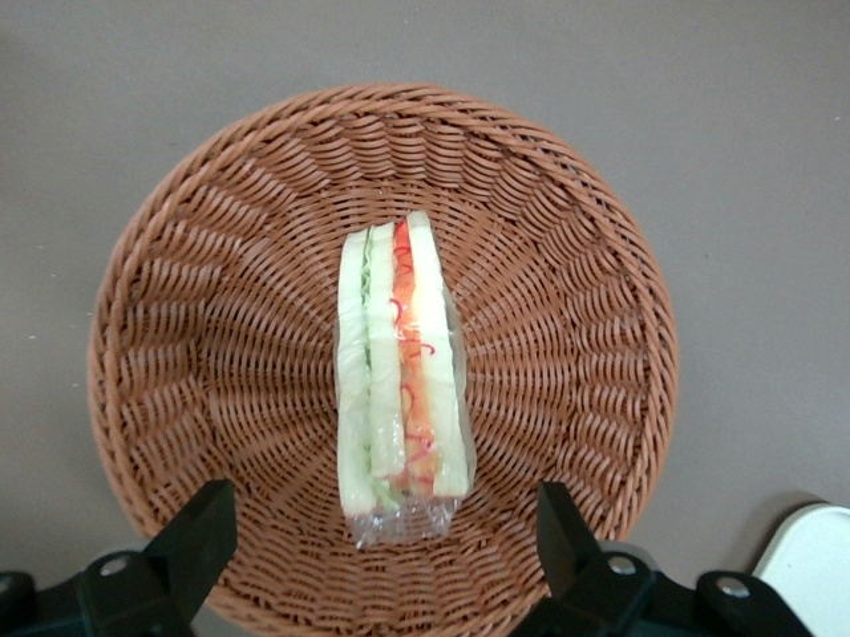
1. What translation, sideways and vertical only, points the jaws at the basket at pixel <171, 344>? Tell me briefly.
The move is 126 mm to the left and 23 mm up.
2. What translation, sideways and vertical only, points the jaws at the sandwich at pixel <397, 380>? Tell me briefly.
The move is 1 mm to the right and 26 mm up.
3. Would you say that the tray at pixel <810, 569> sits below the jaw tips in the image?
Yes.
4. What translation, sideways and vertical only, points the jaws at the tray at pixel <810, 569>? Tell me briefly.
The move is 261 mm to the right and 133 mm down.
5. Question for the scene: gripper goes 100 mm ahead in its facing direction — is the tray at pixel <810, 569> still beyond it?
yes
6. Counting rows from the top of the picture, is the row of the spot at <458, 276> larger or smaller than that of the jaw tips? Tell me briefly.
The row number is smaller for the spot at <458, 276>.
